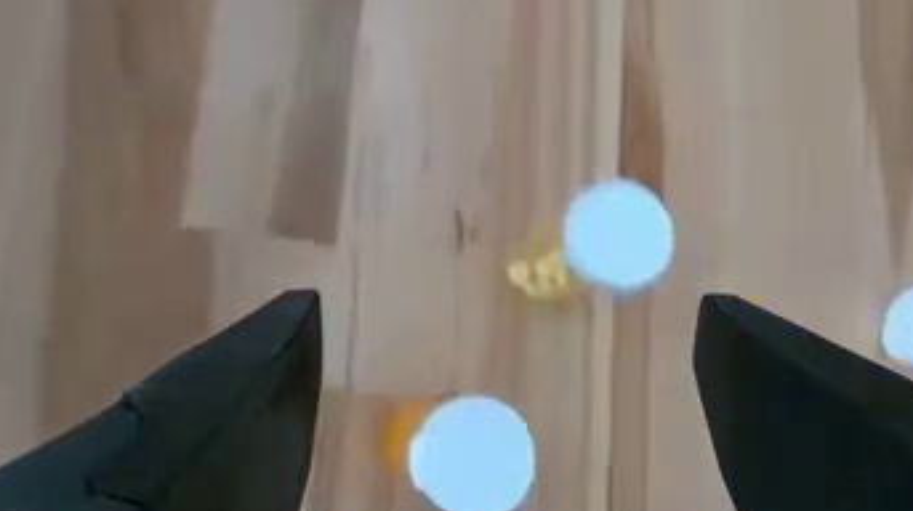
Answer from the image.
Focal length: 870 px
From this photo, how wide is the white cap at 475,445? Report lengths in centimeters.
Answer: 2.7
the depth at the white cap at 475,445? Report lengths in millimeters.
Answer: 186
